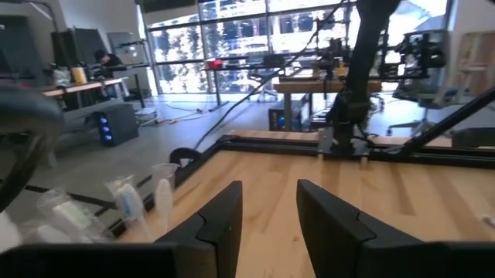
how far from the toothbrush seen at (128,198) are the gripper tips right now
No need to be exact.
175 mm
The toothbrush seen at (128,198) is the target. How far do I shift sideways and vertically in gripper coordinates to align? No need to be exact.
left by 122 mm / down by 73 mm
